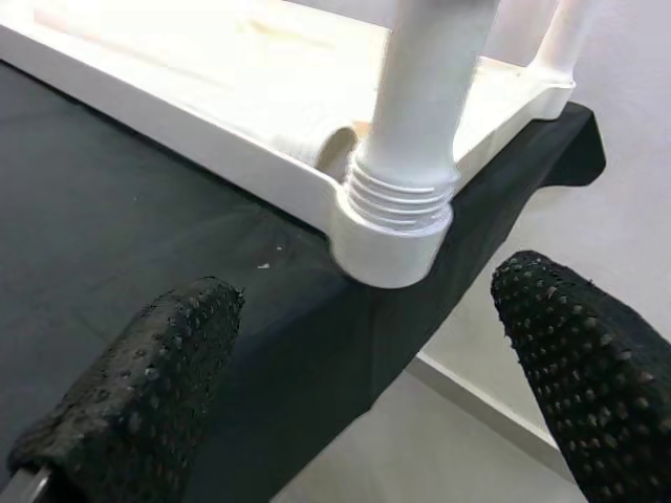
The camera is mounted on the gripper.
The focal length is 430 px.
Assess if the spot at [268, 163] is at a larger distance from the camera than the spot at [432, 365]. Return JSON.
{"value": false}
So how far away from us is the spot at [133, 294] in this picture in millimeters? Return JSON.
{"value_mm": 170}
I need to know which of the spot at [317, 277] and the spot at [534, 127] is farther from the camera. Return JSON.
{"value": "spot at [534, 127]"}
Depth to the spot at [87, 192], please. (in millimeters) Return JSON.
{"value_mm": 222}
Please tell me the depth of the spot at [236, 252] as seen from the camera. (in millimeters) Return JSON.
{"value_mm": 205}
